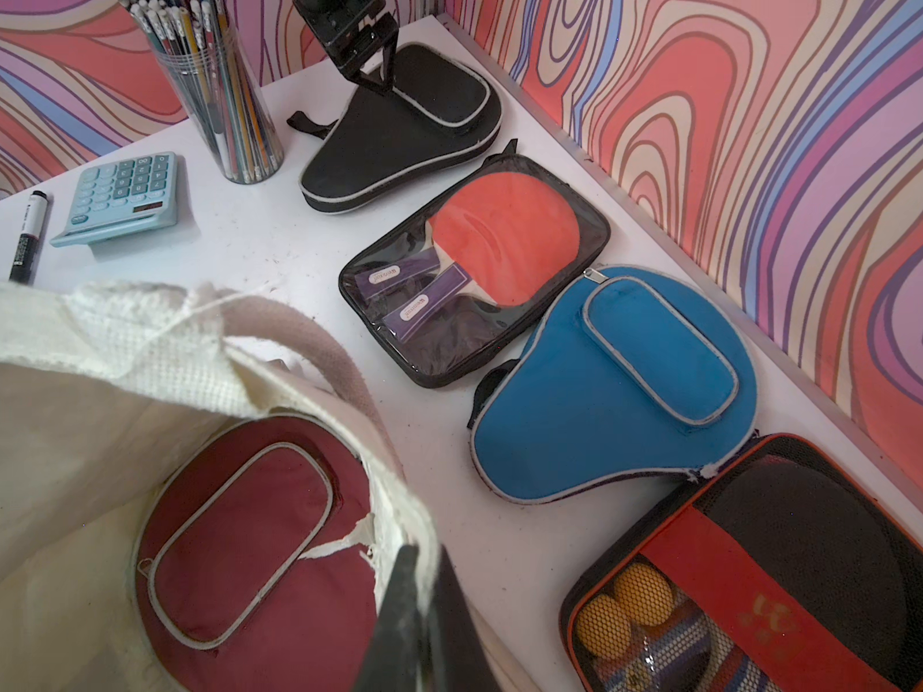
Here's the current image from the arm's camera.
Q: Hey, which is nearer the camera, the blue calculator or the blue case seen at (628, 392)?
A: blue case
Q: Test: the blue case seen at (628, 392) width greater than 10 centimetres? (yes/no)
A: yes
Q: Say the depth of the marker seen at (36, 207). Give it in centimetres. Leave out the unit.
A: 47.2
